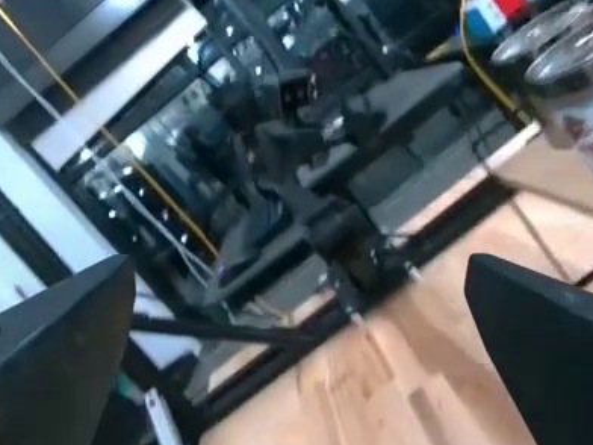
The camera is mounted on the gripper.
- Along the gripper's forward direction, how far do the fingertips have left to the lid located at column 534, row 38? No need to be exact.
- about 30cm
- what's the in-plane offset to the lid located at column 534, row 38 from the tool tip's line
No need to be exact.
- right: 20cm, up: 3cm
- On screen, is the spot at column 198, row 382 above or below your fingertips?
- below
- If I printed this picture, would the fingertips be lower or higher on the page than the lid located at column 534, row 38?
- lower
